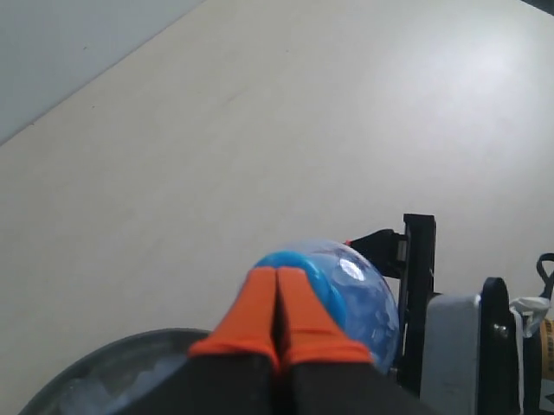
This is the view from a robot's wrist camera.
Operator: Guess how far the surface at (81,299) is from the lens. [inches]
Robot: 14.2in from the camera.
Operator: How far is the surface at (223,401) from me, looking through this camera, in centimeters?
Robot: About 6.0cm from the camera.
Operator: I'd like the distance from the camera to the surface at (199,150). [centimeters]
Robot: Maybe 45.3cm.
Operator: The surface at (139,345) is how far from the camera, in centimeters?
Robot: It's roughly 33.9cm from the lens.
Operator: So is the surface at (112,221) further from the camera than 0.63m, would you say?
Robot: Nope
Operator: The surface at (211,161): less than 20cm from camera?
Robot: Nope
